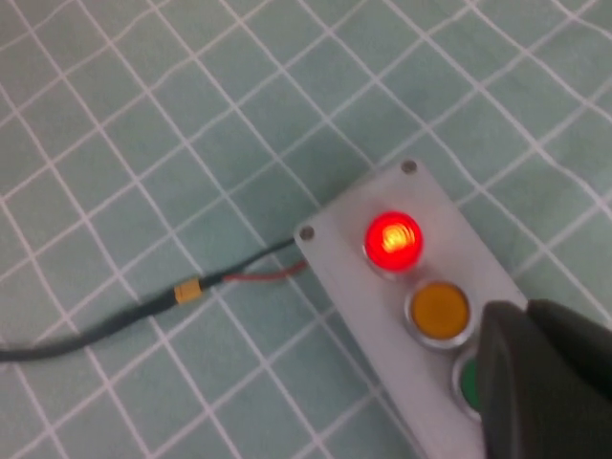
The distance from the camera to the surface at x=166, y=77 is 39.5 cm.
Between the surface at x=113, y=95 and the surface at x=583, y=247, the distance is 31.4 cm.
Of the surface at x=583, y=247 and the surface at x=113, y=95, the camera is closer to the surface at x=583, y=247.
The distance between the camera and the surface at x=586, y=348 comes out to 8.5 cm.
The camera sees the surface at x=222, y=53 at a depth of 38.8 cm.
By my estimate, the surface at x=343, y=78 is 36.7 cm from the camera.
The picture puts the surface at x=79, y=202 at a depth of 38.5 cm.
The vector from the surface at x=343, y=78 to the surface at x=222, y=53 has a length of 8.5 cm.
